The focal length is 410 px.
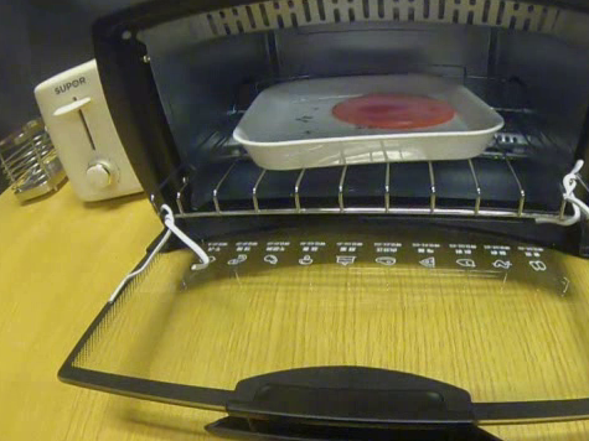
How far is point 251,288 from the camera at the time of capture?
23.8cm

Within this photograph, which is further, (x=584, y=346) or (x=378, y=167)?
(x=378, y=167)

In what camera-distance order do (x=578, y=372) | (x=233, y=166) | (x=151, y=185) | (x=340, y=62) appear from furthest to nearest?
1. (x=340, y=62)
2. (x=233, y=166)
3. (x=151, y=185)
4. (x=578, y=372)

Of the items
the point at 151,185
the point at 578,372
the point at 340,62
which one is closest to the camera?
the point at 578,372

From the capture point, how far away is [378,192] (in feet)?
0.73

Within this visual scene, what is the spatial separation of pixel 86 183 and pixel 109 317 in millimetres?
216

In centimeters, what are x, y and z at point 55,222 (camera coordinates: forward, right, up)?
(38.9, -26.1, 1.5)

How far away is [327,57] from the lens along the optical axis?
388 millimetres

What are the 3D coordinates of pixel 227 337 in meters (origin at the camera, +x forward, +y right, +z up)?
(0.208, -0.038, -0.070)

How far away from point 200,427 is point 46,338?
15.8cm

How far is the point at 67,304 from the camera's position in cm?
26.8

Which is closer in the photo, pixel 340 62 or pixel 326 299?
pixel 326 299

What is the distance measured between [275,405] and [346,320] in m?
0.09

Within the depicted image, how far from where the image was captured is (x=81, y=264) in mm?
307

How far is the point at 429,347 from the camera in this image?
18.0 cm

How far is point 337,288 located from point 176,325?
0.10 metres

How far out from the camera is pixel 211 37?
26.3 centimetres

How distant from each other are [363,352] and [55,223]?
36.6 centimetres

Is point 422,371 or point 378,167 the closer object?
point 422,371

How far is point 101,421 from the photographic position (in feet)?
0.58

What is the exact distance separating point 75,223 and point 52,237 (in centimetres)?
3.0

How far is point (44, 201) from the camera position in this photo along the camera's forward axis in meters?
0.45

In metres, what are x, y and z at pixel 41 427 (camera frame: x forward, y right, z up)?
(0.177, -0.161, -0.123)
